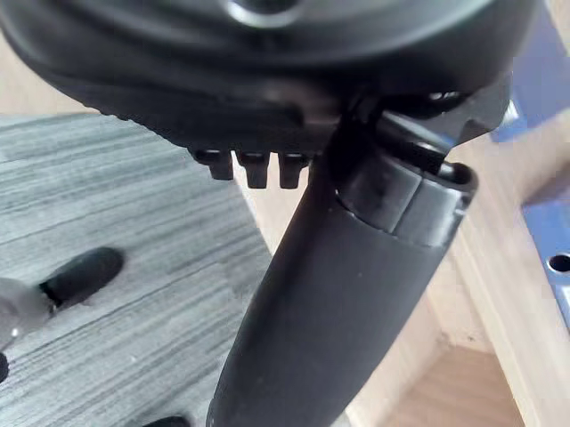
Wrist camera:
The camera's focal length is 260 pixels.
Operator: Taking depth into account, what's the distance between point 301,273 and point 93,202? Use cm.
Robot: I get 60.3cm.
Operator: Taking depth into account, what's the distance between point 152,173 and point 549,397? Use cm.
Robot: I get 71.3cm.
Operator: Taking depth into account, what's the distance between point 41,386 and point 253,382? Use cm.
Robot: I get 60.1cm.
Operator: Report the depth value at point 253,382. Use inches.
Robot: Somewhere near 2.4in.
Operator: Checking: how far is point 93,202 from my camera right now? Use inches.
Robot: The depth is 20.2in.
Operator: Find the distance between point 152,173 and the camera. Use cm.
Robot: I'd estimate 56.6cm.
